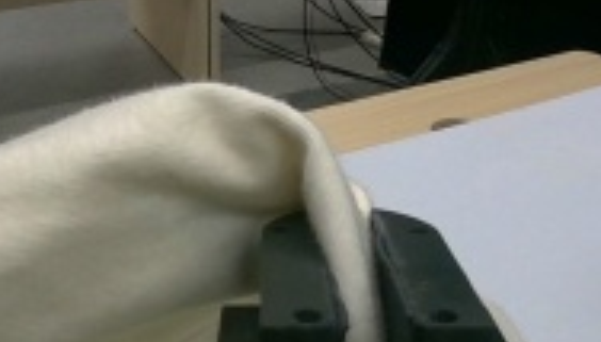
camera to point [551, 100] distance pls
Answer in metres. The depth is 0.613 meters.
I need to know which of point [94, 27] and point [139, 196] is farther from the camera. Farther: point [94, 27]
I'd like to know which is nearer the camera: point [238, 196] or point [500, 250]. I'd say point [238, 196].
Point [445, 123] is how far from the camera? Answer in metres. Close to 0.611 meters.
